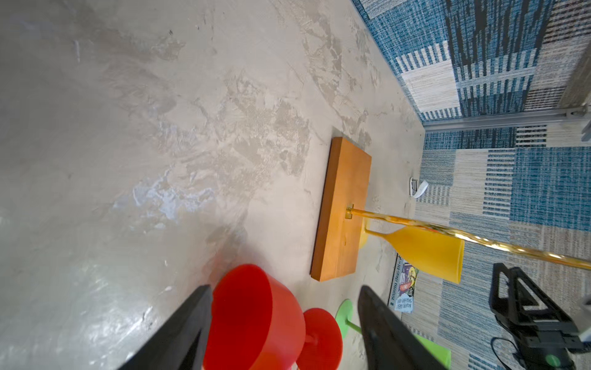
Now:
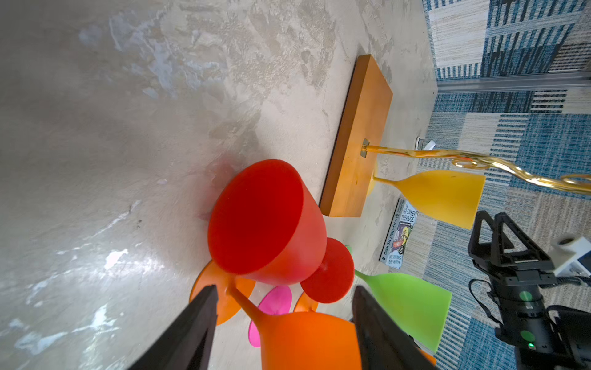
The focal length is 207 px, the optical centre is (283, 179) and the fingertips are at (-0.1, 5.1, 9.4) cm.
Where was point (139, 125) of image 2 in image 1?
[152, 251]
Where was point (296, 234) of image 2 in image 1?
[273, 332]
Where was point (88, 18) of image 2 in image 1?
[119, 193]
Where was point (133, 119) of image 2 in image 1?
[148, 248]
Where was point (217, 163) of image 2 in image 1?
[212, 261]
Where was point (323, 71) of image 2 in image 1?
[301, 160]
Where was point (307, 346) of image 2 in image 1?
out of view
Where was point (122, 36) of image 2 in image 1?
[140, 196]
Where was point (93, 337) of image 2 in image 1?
out of view
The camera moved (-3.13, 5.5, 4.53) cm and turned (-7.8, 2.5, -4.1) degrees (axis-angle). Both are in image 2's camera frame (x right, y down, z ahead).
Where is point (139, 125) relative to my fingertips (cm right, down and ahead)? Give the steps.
In image 1: (152, 251)
Lens distortion: small, but non-square pixels can throw off triangulation
Estimated depth ~ 12.6 cm
Right of the camera ~ -8.7 cm
Down from the camera ~ -3.0 cm
Offset = (right, down, depth) - fingertips = (-8.7, -3.0, 12.6) - (-0.1, 5.1, 9.4) = (-8.6, -8.1, 3.2) cm
Would closing now pinch that exact spot? no
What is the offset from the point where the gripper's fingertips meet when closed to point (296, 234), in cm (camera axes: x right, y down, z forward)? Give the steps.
In image 1: (273, 332)
Lens distortion: small, but non-square pixels can throw off triangulation
Estimated depth ~ 13.0 cm
Right of the camera ~ 0.8 cm
Down from the camera ~ 3.2 cm
Offset = (right, down, depth) - fingertips = (0.8, 3.2, 13.0) - (-0.1, 5.1, 9.4) = (0.9, -1.9, 3.6) cm
Would closing now pinch that exact spot? no
